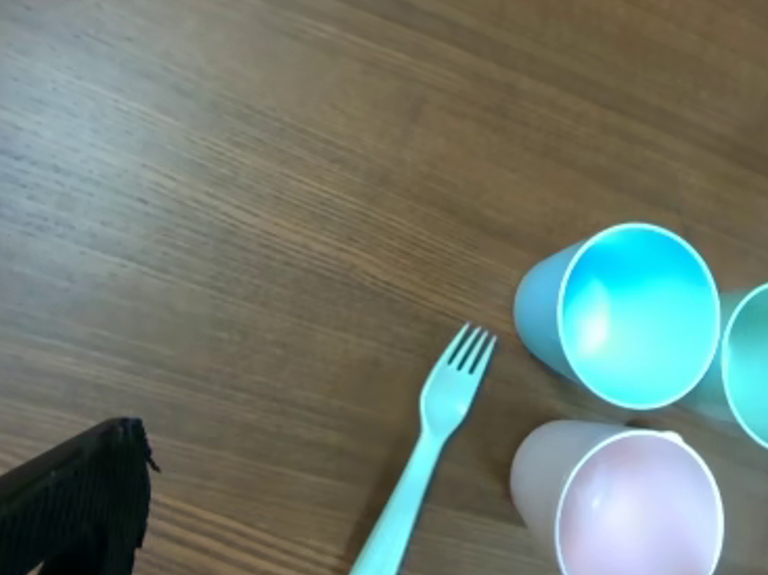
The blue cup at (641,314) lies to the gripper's right.
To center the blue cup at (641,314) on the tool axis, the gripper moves 3 inches right and 5 inches down.
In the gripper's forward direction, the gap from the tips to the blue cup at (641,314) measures 8 inches.
